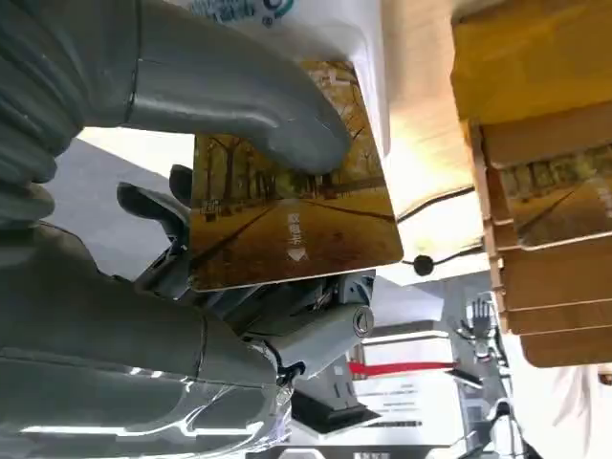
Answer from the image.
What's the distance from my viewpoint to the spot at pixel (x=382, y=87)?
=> about 173 mm
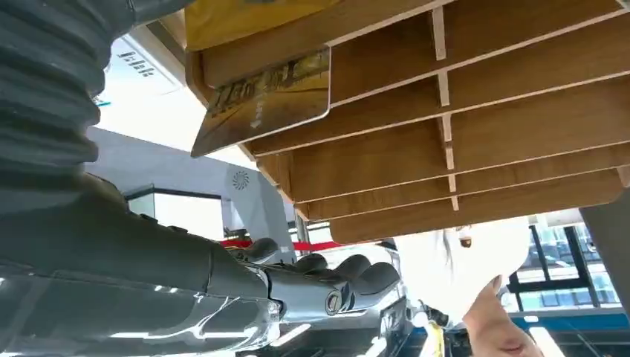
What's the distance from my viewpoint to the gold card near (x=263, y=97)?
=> about 121 mm
